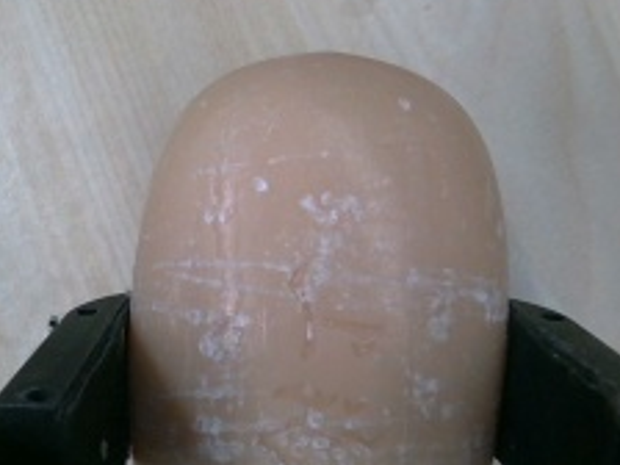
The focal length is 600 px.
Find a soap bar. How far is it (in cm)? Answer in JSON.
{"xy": [319, 316], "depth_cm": 7.5}
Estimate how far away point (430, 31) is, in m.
0.14
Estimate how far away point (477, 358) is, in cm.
8.1
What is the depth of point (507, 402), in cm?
8.8
